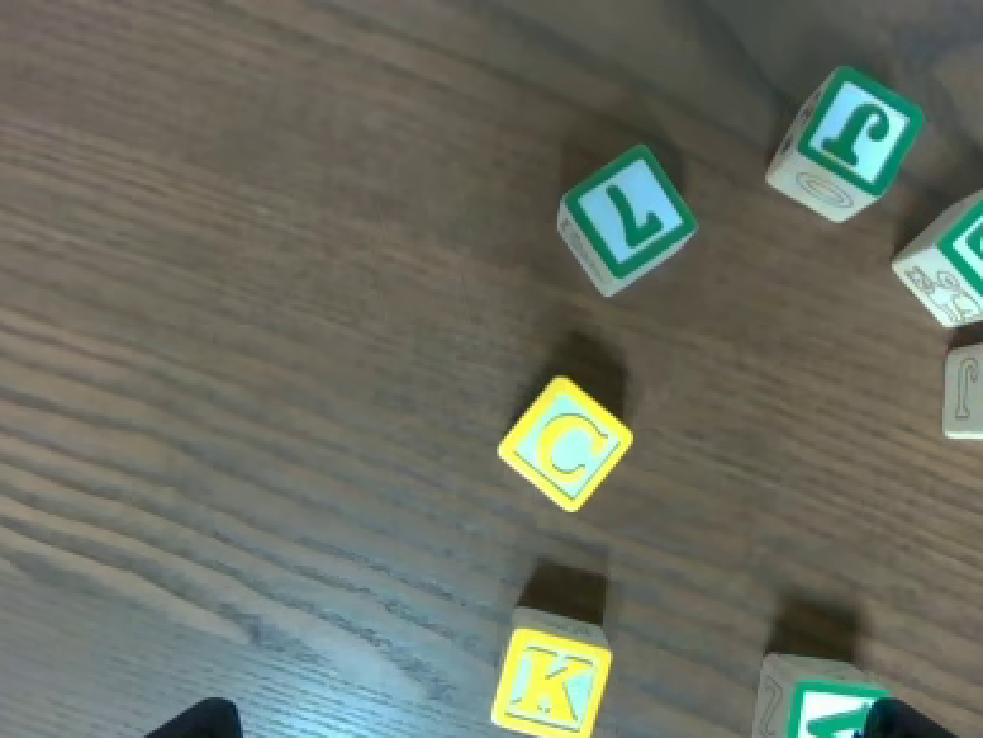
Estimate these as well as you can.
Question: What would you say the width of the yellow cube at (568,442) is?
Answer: 3.0 centimetres.

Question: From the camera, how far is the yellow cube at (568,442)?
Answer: 24.1 centimetres.

